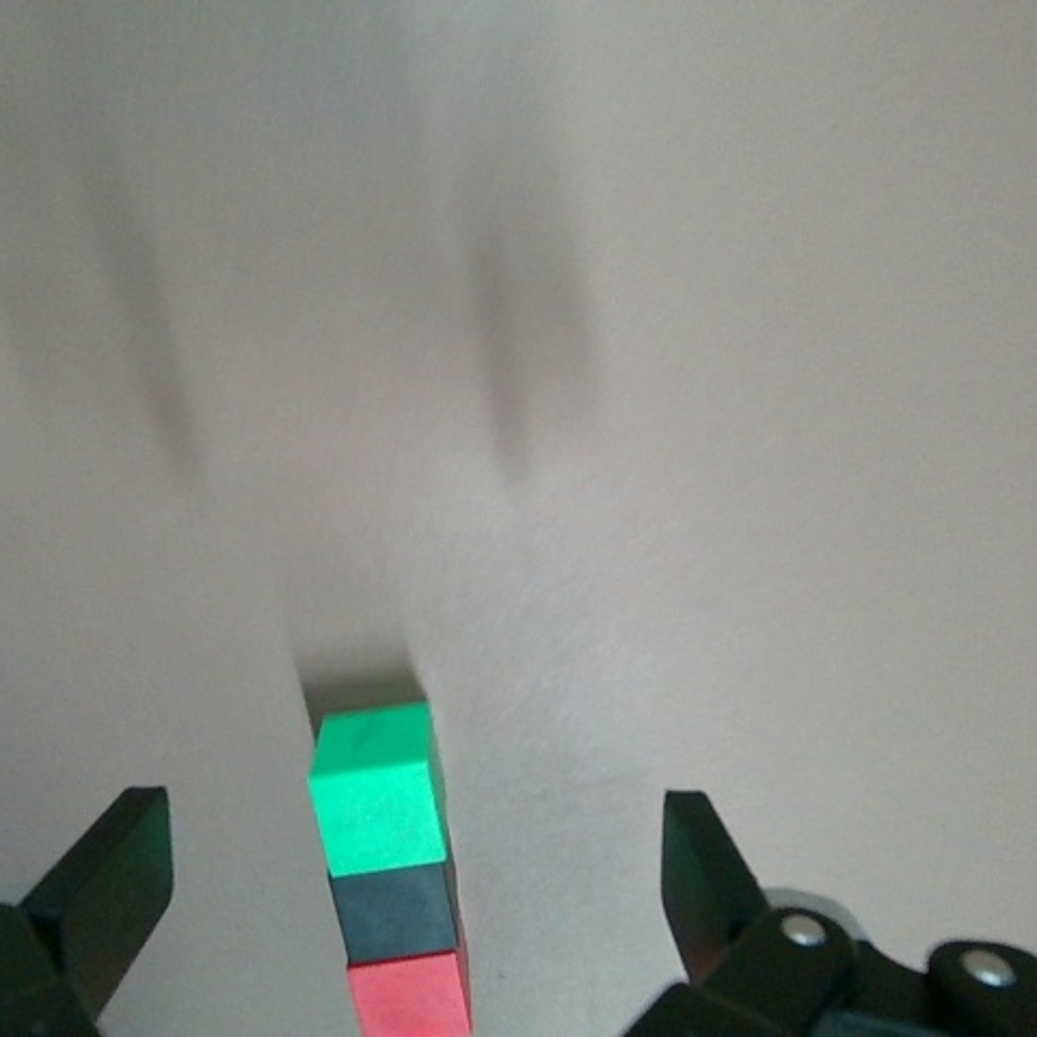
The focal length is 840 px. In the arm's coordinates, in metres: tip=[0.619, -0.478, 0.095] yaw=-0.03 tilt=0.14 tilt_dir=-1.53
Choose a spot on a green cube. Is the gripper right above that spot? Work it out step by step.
Green cube: pixel (374, 772)
Spot straight below the gripper: (434, 651)
Error right in the image ≈ -0.016 m
Error up in the image ≈ -0.015 m
Image right, in the arm's axes = (cos(yaw), sin(yaw)) = (cos(-0.03), sin(-0.03)) = (1.000, -0.030)
Image up, in the arm's axes = (-sin(yaw), cos(yaw)) = (0.030, 1.000)
Move = error right × image right + error up × image up = -0.016 × (1.000, -0.030) + (-0.015) × (0.030, 1.000) = (-0.016, -0.015) m
Target = tip + move = (0.619, -0.478) + (-0.016, -0.015) = (0.603, -0.493) m
Distance to move = √((-0.016)² + (-0.015)²) = 0.022 m
Lined up (within 0.02 m)? 0.022 ≥ 0.02, so no
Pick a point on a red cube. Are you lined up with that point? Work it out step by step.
Red cube: pixel (409, 994)
Spot straight below the gripper: (434, 651)
Error right in the image ≈ -0.009 m
Error up in the image ≈ -0.087 m
Image right, in the arm's axes = (cos(yaw), sin(yaw)) = (cos(-0.03), sin(-0.03)) = (1.000, -0.030)
Image up, in the arm's axes = (-sin(yaw), cos(yaw)) = (0.030, 1.000)
Move = error right × image right + error up × image up = -0.009 × (1.000, -0.030) + (-0.087) × (0.030, 1.000) = (-0.012, -0.087) m
Target = tip + move = (0.619, -0.478) + (-0.012, -0.087) = (0.607, -0.565) m
Distance to move = √((-0.012)² + (-0.087)²) = 0.088 m
Lined up (within 0.02 m)? 0.088 ≥ 0.02, so no
